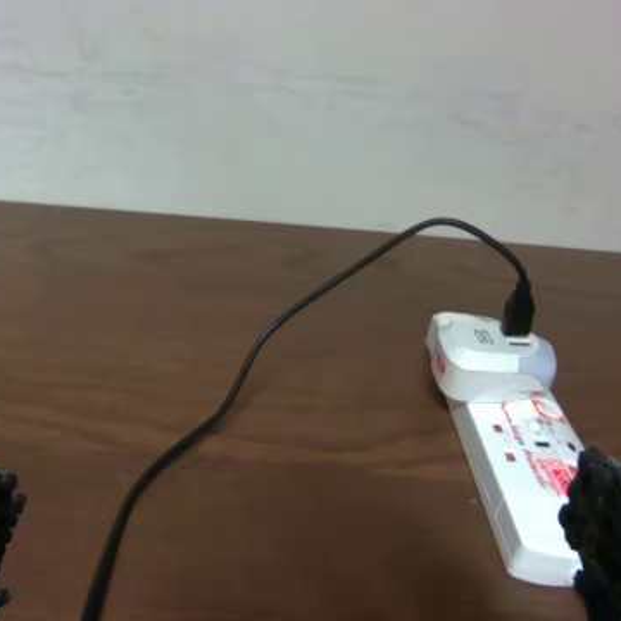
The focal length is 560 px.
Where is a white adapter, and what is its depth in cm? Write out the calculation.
Pixel: (494, 370)
Opposite edges: (476, 316), (573, 576)
Apparent size = sqrt((573 - 476)^2 + (576 - 316)^2) = 278 px
Physical size ≈ 15.2 cm
Depth = focal length * physical size / apparent size = 560 * 15.2 / 278 = 30.6 cm
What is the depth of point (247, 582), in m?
0.258
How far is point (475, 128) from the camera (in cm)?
56.2
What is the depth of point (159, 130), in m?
0.576
